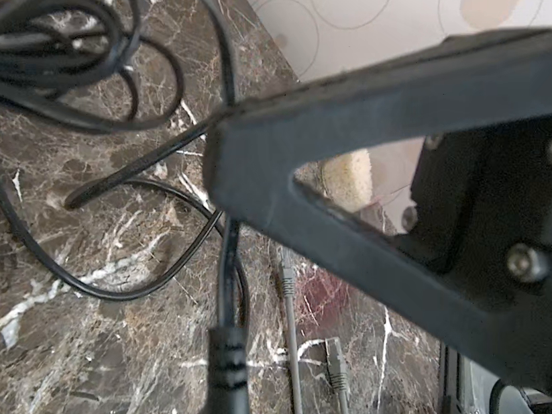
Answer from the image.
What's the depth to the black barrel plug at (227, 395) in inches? 3.1
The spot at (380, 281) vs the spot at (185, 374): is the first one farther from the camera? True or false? False.
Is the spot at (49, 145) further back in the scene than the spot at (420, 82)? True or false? True.
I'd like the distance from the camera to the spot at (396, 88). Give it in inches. 3.3
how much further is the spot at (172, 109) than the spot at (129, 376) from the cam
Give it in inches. 4.1
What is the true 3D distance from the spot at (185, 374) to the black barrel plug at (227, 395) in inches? 8.5
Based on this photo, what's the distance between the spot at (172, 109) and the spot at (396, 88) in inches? 11.6
